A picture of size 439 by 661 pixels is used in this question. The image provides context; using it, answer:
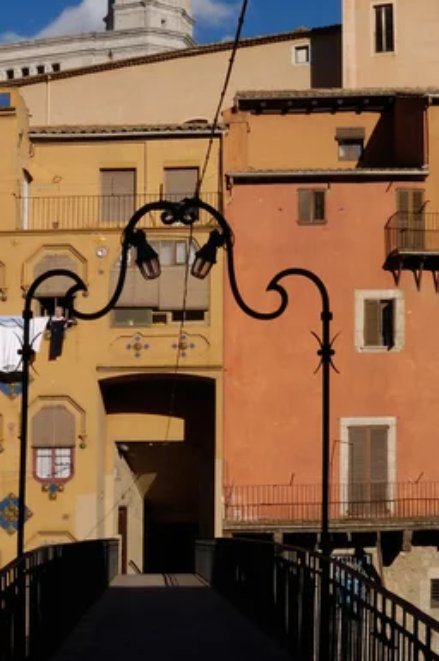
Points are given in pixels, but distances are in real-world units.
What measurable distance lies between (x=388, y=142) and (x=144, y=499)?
591 inches

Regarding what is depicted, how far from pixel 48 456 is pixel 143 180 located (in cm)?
948

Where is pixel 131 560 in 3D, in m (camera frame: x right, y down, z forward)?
(-2.93, 7.65, 46.83)

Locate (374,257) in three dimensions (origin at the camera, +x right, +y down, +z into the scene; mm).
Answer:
(4608, -2166, 41869)

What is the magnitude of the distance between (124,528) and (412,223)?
43.6ft

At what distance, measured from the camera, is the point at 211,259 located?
49.1ft

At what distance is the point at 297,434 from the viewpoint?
135ft

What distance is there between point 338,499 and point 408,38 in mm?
19041

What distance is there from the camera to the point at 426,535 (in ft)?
132

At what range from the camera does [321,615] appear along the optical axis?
12918 millimetres

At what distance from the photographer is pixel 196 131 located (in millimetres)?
43994

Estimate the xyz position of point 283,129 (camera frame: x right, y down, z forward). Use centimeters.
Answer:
(208, -652, 4547)

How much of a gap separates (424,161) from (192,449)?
38.2 ft

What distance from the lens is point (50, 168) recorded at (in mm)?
45308

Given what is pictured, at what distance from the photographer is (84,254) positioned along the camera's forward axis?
4161 cm

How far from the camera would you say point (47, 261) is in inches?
1637

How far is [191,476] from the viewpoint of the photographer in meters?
49.4

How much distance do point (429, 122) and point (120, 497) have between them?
1505 centimetres
